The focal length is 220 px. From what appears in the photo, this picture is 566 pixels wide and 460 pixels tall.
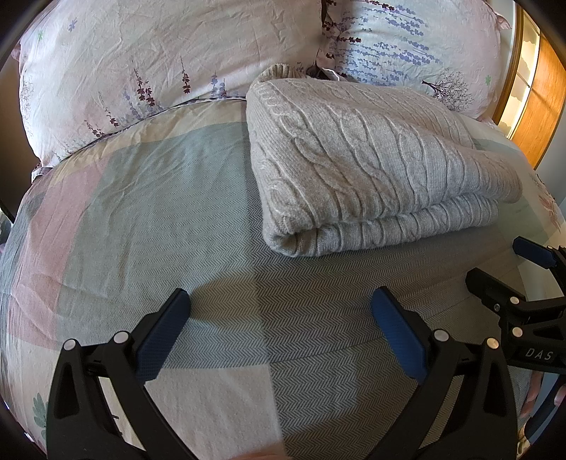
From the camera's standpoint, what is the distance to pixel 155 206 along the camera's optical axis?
0.701 feet

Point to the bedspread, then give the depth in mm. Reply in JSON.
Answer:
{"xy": [148, 212], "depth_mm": 208}

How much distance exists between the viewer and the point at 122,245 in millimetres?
184

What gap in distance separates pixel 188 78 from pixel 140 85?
9.6 centimetres

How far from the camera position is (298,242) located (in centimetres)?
15.8

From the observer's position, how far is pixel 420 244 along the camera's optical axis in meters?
0.184

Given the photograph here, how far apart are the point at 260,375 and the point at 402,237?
158 millimetres

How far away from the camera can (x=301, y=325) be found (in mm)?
146

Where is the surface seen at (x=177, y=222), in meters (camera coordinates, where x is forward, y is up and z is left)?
(0.199, 0.014, 0.102)

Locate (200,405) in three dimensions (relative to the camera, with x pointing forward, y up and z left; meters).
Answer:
(0.110, -0.117, 0.056)

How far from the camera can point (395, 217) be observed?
6.51 inches

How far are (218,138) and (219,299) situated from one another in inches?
9.10

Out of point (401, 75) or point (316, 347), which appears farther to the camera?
point (401, 75)

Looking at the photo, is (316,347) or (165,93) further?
(165,93)

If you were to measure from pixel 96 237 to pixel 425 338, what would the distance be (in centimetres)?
31.0

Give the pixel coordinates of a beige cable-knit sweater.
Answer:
[368, 159]

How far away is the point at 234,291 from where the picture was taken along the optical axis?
16.1 cm

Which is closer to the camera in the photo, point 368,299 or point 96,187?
point 368,299

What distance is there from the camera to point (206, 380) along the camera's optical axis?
121 millimetres
